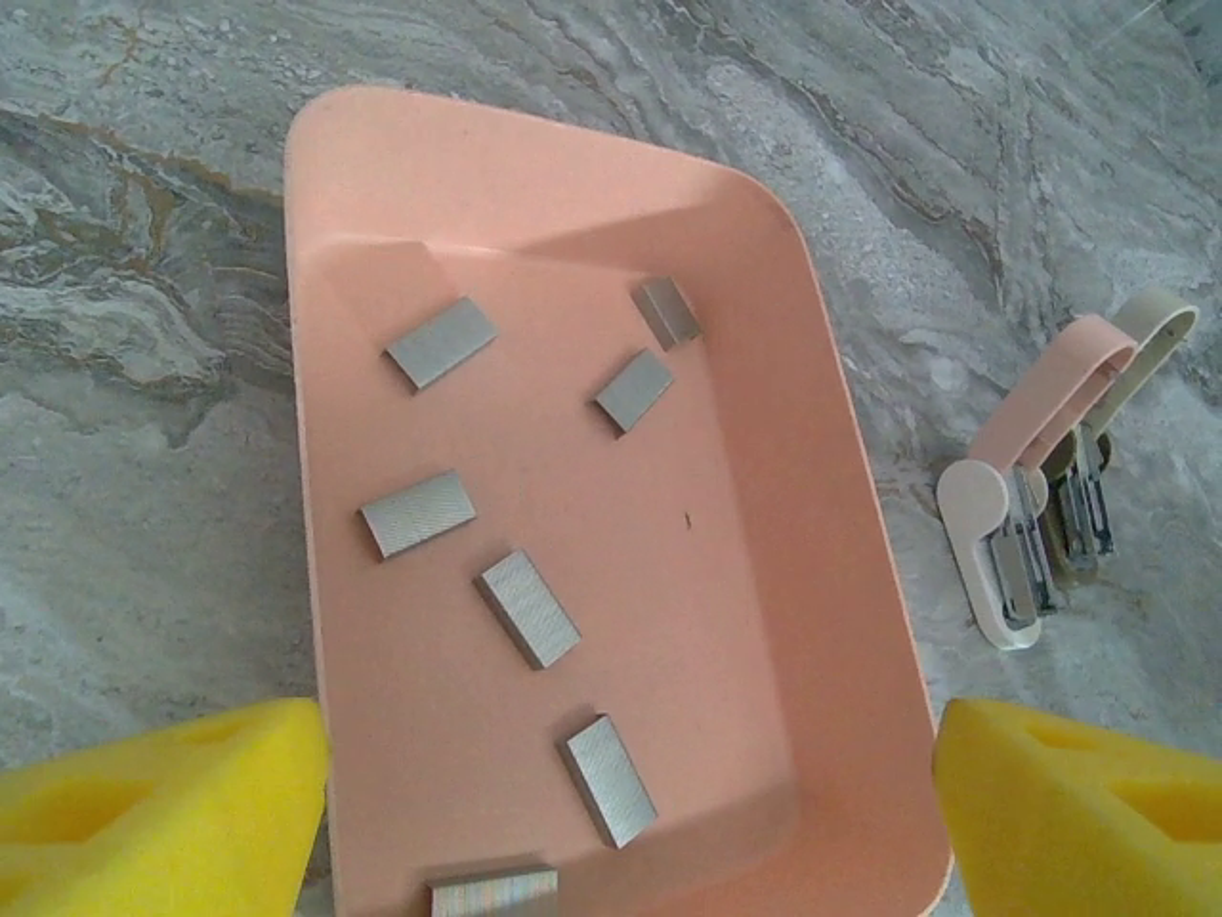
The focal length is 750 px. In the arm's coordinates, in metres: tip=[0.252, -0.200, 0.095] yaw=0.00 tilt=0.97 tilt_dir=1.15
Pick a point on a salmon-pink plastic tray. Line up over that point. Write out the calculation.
Salmon-pink plastic tray: at (711, 543)
Going straight down, the gripper lands at: (440, 757)
Offset right in the image ~ 0.071 m
Offset up in the image ~ 0.057 m
Image right, in the arm's axes = (cos(yaw), sin(yaw)) = (cos(0.00), sin(0.00)) = (1.000, 0.000)
Image up, in the arm's axes = (-sin(yaw), cos(yaw)) = (0.000, 1.000)
Move = offset right * image right + offset up * image up = 0.071 * (1.000, 0.000) + 0.057 * (0.000, 1.000) = (0.071, 0.057) m
Target = tip + move = (0.252, -0.200) + (0.071, 0.057) = (0.323, -0.143) m
Length of the move = sqrt(0.071**2 + 0.057**2) = 0.091 m
Lined up before the move (within 0.02 m)? 0.091 >= 0.02, so no
